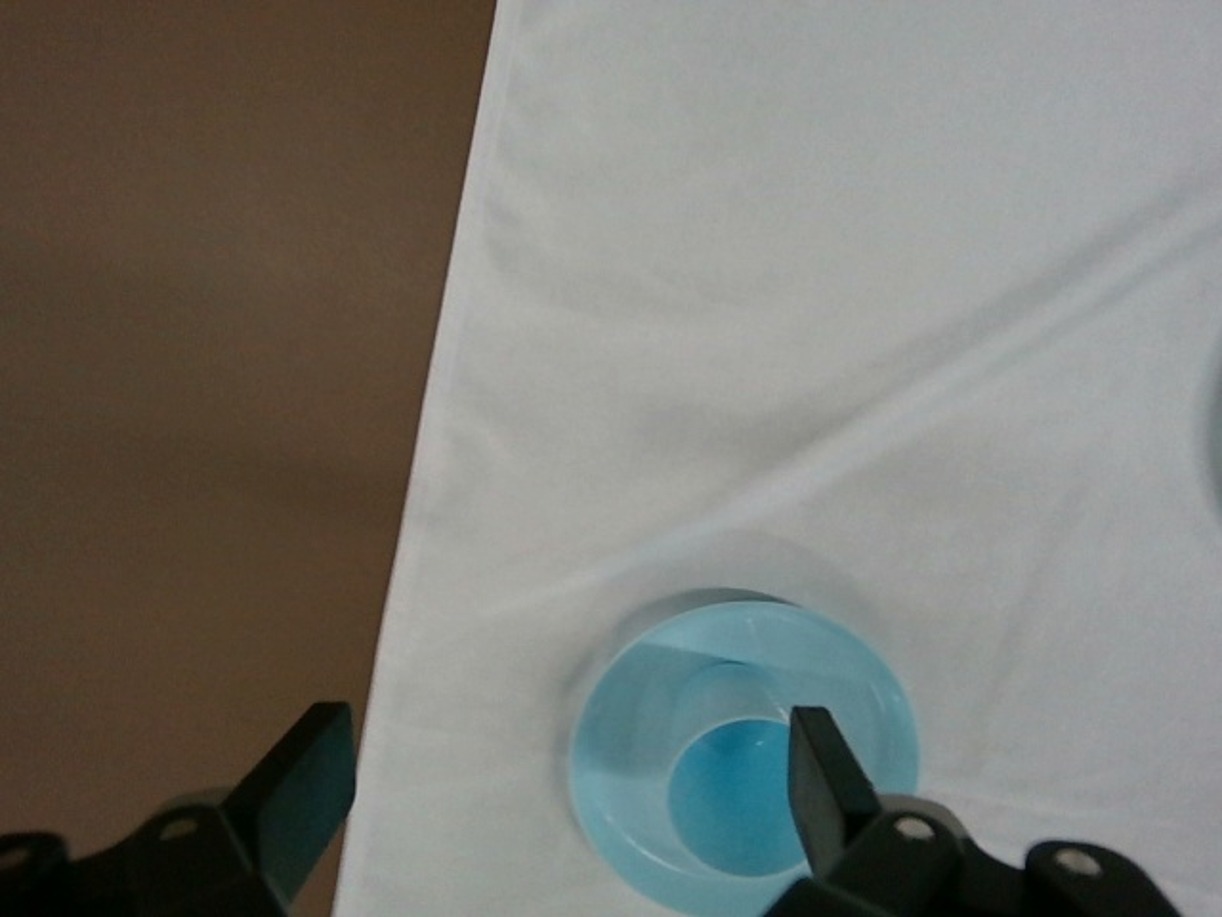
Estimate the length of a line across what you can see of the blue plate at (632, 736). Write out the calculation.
True span ≈ 18.5 cm
Opposite edges: (599, 854), (861, 644)
Apparent span = √((861 − 599)² + (854 − 644)²) = 336 px
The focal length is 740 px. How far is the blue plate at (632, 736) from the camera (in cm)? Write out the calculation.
Depth = focal length × true span ÷ apparent span = 740 × 18.5 ÷ 336 = 40.7 cm
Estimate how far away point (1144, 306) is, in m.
0.368
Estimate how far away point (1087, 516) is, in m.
0.385
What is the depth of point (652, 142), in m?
0.356
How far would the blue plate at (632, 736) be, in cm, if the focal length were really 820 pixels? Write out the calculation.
Depth = focal length × true span ÷ apparent span = 820 × 18.5 ÷ 336 = 45.1 cm
